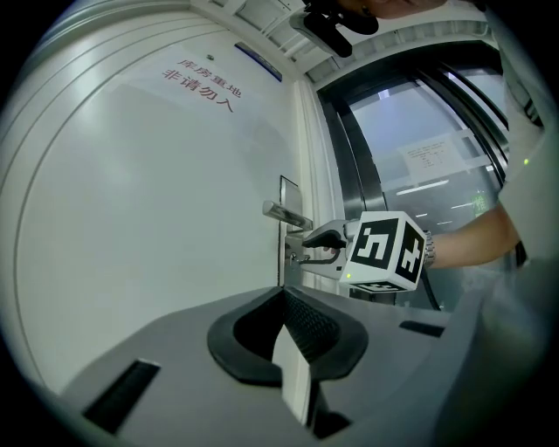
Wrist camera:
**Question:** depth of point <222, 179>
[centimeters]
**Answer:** About 20.1 cm

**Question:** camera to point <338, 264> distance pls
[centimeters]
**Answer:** About 18.0 cm

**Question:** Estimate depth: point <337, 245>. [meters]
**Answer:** About 0.234 m

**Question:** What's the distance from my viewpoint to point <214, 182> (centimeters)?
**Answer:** About 19.0 cm

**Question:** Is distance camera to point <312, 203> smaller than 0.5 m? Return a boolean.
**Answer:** True

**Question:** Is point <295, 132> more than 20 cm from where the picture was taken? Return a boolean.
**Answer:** True

